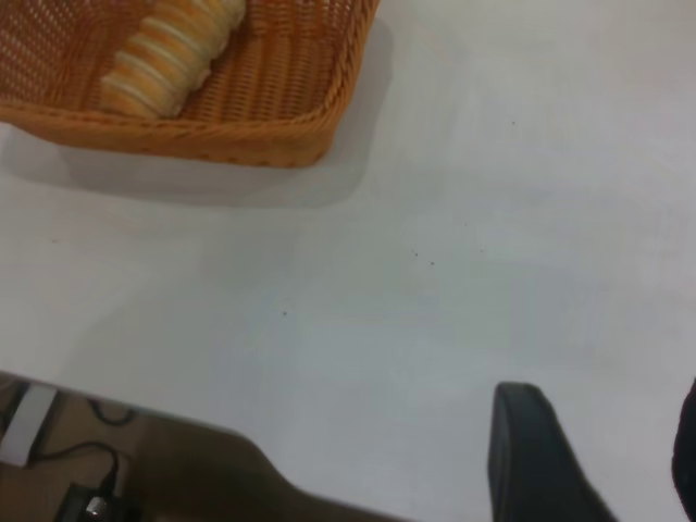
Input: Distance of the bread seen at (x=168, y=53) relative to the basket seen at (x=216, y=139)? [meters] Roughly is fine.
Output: 0.10 m.
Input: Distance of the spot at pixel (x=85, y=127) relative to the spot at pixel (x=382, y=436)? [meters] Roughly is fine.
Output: 0.27 m.
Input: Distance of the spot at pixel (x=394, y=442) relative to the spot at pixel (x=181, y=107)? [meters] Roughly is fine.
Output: 0.30 m.
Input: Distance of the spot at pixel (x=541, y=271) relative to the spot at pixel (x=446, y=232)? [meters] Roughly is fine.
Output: 0.07 m.
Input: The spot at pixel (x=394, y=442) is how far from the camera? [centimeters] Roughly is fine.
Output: 41 cm.
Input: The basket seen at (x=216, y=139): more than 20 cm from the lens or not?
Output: Yes.
